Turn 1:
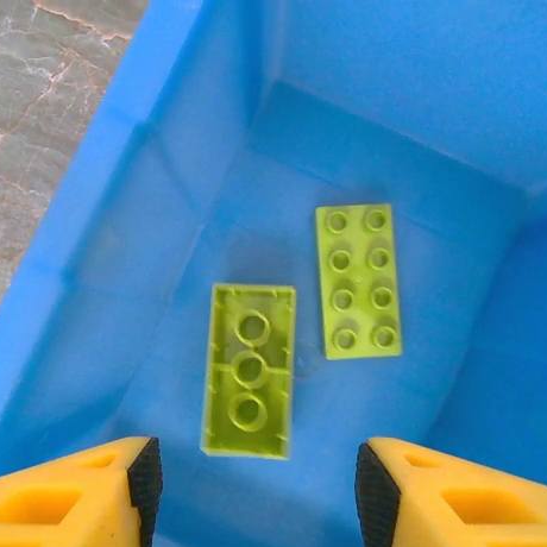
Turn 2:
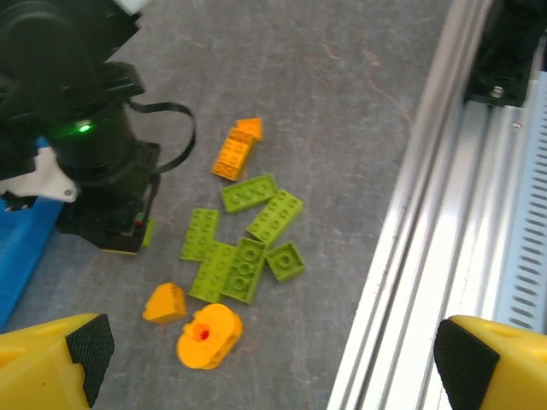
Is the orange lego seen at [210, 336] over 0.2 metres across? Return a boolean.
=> false
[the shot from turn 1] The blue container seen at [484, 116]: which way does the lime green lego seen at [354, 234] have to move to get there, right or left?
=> right
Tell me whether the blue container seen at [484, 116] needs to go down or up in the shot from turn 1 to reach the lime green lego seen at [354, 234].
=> down
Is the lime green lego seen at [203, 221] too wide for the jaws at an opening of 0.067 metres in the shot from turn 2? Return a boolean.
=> false
